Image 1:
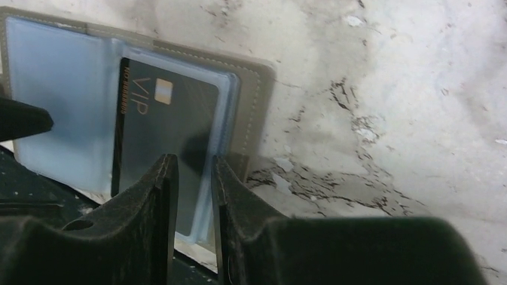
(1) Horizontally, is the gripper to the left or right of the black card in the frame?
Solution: right
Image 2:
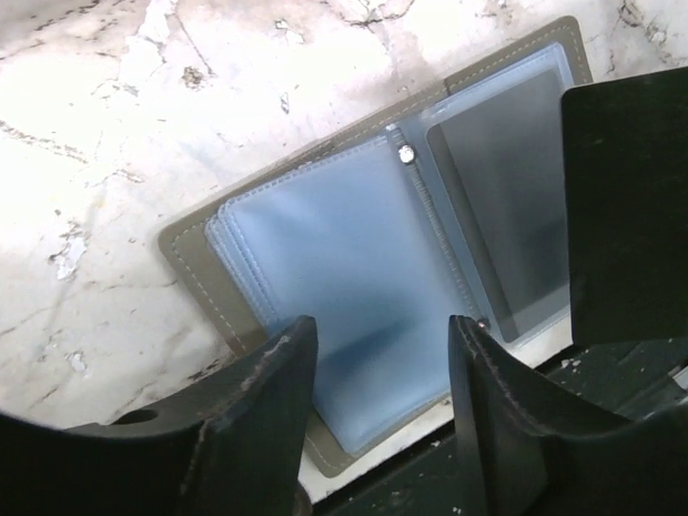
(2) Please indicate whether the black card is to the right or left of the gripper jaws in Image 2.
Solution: right
